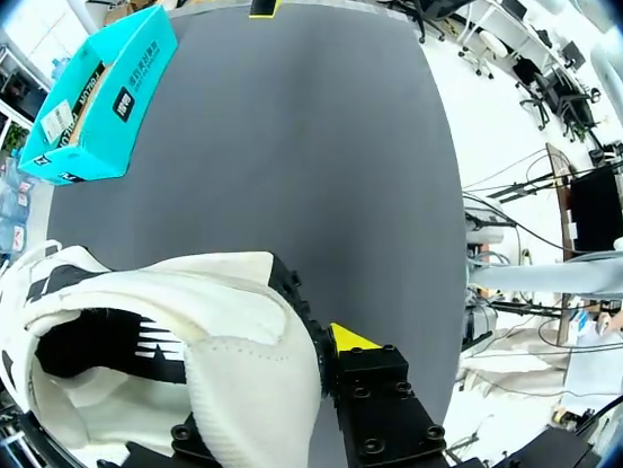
Find the depth of the surface at (107, 262). I need it in cm.
33.1 centimeters.
Find the depth of the surface at (149, 94). I need it in cm.
36.6 centimeters.
Find the depth of the surface at (489, 166). I need it in cm.
134.8 centimeters.
Find the depth of the surface at (309, 50). I need it in cm.
43.1 centimeters.
Find the depth of the surface at (132, 81). I need it in cm.
29.5 centimeters.
Find the depth of the surface at (445, 390). I need it in cm.
35.9 centimeters.
